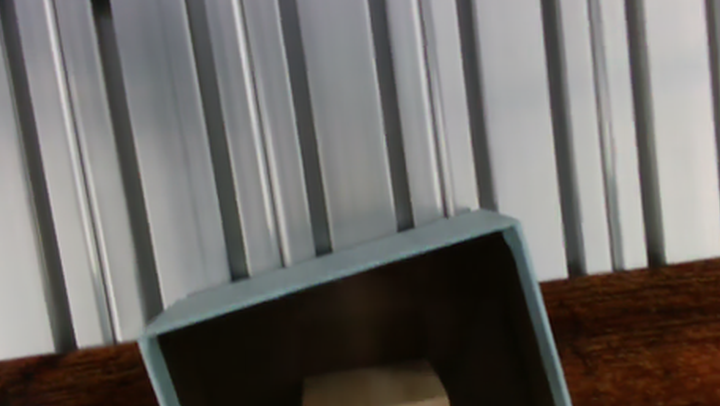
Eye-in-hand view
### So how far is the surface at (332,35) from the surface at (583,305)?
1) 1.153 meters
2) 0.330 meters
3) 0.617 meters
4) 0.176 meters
4

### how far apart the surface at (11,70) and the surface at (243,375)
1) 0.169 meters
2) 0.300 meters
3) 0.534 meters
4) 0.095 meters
1

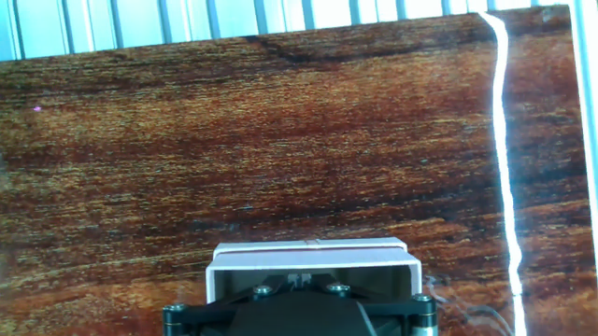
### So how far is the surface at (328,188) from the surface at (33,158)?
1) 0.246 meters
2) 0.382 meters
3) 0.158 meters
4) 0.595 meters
1

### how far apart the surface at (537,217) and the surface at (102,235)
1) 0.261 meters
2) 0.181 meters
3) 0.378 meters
3

